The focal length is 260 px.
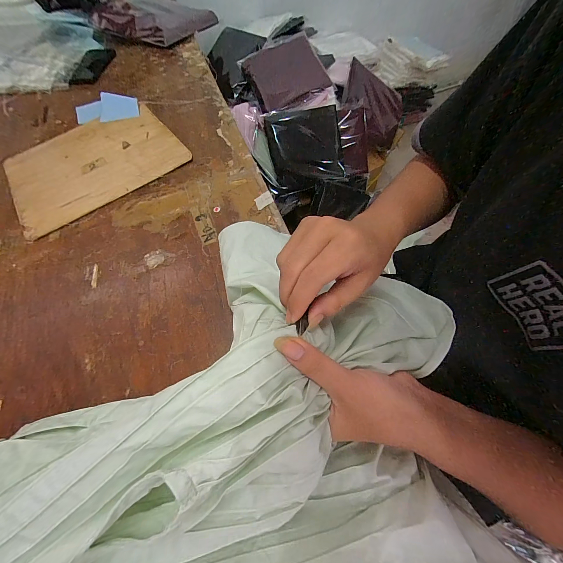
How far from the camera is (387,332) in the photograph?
0.24 m

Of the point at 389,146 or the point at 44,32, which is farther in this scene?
the point at 389,146

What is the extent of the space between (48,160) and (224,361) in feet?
1.84

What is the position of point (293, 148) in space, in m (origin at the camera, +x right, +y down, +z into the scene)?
(0.045, -0.504, 0.962)

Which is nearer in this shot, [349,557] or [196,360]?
[349,557]

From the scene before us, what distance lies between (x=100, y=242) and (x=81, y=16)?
2.558 feet

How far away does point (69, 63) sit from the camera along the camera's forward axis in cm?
60.1

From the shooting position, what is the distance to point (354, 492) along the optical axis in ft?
0.68

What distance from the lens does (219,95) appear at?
1.772ft

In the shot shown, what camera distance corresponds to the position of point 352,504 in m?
0.21

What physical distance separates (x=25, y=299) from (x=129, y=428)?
0.31 m

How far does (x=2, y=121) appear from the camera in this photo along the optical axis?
536mm

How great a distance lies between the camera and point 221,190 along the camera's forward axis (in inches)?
16.21

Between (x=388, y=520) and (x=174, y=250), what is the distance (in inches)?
14.18

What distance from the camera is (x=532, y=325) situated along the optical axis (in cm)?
23.8

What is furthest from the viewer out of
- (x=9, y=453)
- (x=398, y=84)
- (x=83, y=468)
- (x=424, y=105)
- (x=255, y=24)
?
(x=424, y=105)

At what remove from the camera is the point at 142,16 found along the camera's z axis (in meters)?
0.67

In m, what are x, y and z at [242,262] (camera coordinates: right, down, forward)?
(-0.046, -0.022, 0.296)

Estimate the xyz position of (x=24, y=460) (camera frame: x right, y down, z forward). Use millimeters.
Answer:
(-215, 149, 216)

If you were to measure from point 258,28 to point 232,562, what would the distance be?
1.61 m

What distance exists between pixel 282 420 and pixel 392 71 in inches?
65.83

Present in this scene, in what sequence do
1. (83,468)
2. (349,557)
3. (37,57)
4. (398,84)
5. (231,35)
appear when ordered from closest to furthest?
(83,468), (349,557), (37,57), (231,35), (398,84)

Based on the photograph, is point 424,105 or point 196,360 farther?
point 424,105
